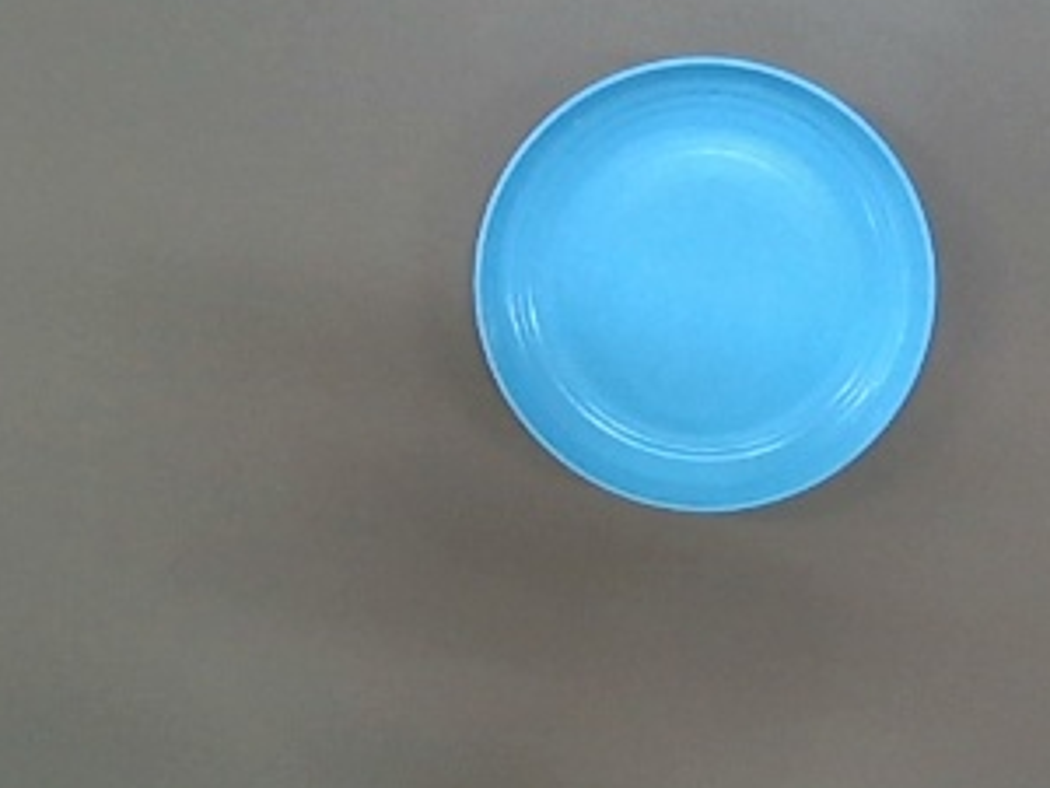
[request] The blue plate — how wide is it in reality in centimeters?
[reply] 19.5 cm
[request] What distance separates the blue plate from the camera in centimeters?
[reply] 59.6 cm
